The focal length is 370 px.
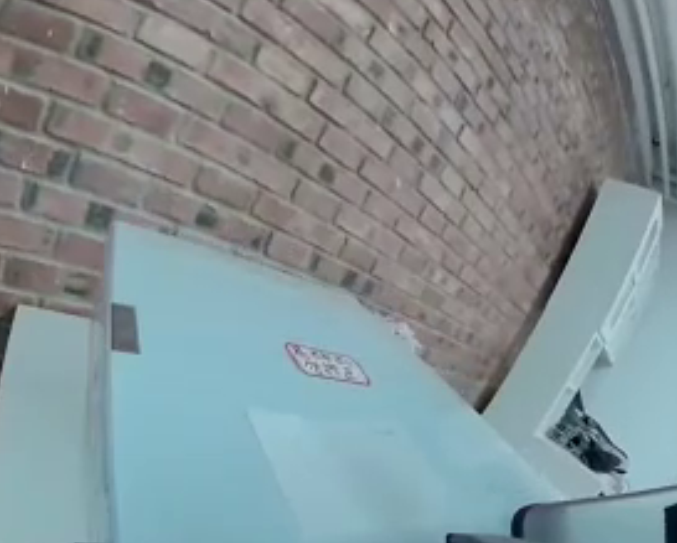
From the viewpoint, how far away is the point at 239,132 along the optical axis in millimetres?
617

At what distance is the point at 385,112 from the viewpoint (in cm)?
79.8

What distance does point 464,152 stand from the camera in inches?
39.32

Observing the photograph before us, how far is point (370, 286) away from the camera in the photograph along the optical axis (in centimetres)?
93.4

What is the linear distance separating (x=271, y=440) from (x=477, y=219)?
1.14m

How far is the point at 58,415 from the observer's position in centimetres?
28.3

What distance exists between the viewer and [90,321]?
517 mm

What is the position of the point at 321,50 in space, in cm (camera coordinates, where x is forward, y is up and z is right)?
(66.4, 39.9, -2.0)

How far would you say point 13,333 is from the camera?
0.37 meters

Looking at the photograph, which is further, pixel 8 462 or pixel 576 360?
pixel 576 360

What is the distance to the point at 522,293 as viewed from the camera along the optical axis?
5.006 feet

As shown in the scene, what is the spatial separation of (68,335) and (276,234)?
1.355ft

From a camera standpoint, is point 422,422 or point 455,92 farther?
point 455,92

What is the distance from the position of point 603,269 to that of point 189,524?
1832 millimetres

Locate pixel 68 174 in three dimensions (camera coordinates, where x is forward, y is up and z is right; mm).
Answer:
(462, 159, -376)

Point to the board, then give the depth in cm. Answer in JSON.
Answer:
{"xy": [264, 459], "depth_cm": 8.9}

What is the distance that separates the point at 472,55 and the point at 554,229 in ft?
2.93

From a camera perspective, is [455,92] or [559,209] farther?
[559,209]
